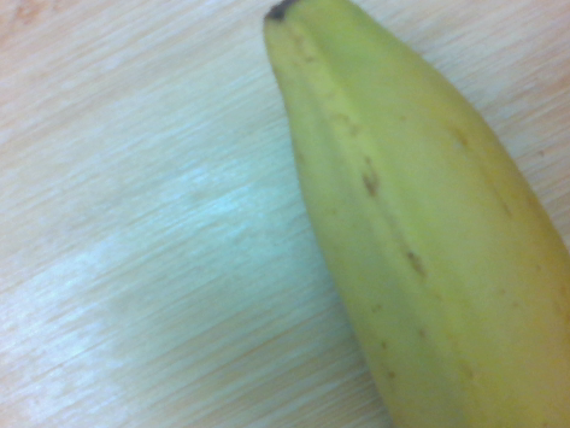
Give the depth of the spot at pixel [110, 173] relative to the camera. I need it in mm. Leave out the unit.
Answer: 117
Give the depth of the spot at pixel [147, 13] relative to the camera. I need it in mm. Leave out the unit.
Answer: 116
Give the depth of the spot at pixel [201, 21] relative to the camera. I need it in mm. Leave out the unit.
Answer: 116
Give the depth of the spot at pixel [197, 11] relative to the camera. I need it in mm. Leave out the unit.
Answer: 116
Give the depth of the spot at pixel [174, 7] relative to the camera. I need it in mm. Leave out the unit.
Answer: 116
